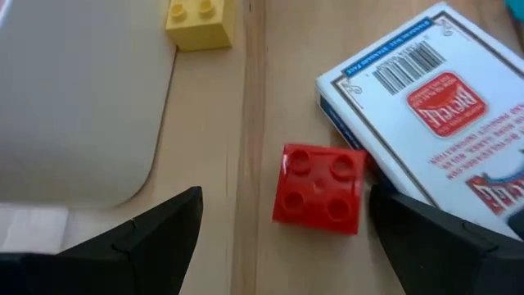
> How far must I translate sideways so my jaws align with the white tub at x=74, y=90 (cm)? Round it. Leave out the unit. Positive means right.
-8
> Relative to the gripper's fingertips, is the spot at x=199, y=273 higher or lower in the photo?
lower
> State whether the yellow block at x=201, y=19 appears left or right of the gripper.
left
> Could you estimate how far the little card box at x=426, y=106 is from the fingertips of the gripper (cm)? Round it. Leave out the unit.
6
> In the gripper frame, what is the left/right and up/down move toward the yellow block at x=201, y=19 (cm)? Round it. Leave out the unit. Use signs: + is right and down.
-4, -7
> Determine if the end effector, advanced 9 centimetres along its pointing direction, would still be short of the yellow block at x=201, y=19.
no
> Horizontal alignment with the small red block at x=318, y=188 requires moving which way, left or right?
right
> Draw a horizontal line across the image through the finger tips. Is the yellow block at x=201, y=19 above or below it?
above
